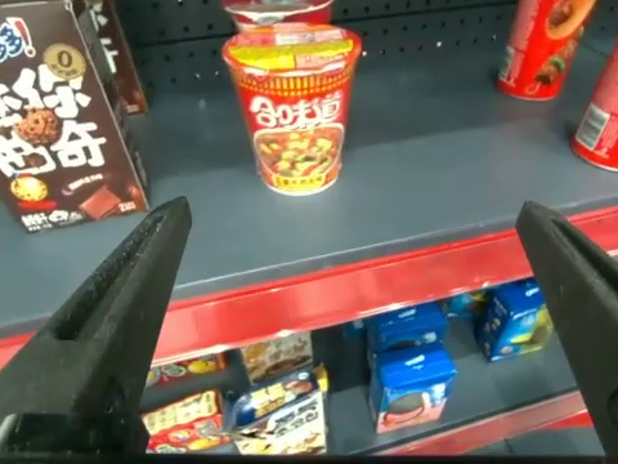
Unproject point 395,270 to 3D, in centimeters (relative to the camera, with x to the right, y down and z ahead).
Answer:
(6.0, 2.7, 29.3)

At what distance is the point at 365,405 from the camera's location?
0.638m

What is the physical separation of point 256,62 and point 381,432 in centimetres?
53.4

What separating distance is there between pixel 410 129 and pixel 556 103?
17.1 cm

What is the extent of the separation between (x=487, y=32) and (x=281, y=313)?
46.0 centimetres

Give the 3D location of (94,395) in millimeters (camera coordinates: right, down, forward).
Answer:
(-36, 27, 72)

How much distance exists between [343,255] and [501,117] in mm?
251

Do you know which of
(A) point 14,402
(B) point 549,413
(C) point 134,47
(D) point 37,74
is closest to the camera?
(A) point 14,402

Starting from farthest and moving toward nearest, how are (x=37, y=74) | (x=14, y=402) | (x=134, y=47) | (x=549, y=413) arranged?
(x=549, y=413)
(x=134, y=47)
(x=37, y=74)
(x=14, y=402)

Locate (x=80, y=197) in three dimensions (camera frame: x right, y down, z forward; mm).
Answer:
(-161, -24, 305)

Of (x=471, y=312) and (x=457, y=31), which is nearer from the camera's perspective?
(x=457, y=31)

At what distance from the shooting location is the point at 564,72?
0.433 metres

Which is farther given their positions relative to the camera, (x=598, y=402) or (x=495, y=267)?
(x=495, y=267)

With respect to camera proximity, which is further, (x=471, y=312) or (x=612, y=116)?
(x=471, y=312)

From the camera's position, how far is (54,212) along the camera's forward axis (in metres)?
0.307

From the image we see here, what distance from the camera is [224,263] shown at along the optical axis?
28.9 centimetres

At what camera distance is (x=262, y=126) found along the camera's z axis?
0.971 feet

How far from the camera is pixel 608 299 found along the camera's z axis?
8.6 centimetres

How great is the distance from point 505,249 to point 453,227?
0.138ft

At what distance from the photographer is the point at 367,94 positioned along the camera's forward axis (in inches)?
18.29

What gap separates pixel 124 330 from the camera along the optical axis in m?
0.083

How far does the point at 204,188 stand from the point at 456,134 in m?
0.238

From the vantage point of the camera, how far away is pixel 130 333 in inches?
3.39
